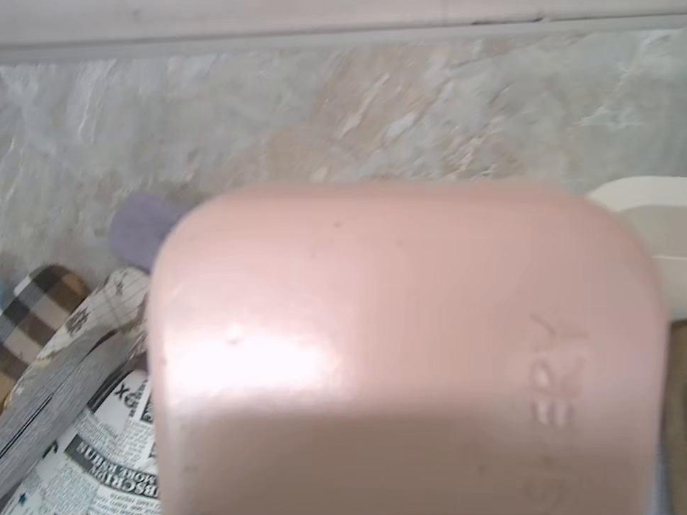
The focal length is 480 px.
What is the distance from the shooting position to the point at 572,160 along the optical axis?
40.0 cm

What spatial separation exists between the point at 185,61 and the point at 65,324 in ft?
0.92

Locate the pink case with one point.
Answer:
(407, 397)

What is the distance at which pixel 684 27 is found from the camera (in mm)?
411

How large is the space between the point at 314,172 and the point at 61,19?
1.039 feet

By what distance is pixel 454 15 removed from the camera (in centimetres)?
46.8

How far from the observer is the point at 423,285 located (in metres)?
0.06

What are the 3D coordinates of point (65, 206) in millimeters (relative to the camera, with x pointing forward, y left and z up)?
(512, 281, 49)

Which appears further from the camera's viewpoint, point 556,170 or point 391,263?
point 556,170

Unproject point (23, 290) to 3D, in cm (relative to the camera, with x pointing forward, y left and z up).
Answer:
(44.8, 28.1, -2.7)

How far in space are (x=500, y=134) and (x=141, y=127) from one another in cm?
36.7

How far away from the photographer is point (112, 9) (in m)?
0.51

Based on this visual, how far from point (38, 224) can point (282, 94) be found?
0.911 ft

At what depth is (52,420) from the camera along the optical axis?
35.9cm

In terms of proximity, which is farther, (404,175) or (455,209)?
(404,175)

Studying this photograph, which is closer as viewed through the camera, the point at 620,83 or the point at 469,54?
the point at 620,83

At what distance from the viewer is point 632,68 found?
0.41 m

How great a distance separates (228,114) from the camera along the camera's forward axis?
0.50 m
